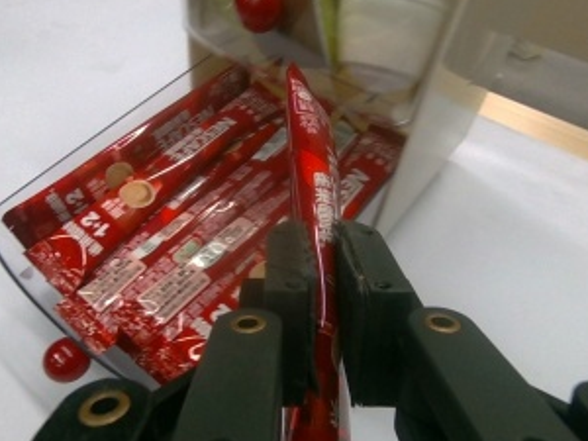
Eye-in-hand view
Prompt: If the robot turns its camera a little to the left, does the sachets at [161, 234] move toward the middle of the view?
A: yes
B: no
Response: A

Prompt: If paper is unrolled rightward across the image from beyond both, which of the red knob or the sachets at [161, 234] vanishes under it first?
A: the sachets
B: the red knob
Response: B

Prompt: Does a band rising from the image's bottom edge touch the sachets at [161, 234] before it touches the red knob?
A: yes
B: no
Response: B

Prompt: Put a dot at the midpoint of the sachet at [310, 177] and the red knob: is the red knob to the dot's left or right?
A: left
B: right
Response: A

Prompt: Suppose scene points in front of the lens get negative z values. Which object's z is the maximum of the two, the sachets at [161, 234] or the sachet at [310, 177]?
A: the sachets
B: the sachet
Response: B

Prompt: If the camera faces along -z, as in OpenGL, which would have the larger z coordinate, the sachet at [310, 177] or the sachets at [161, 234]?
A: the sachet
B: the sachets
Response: A

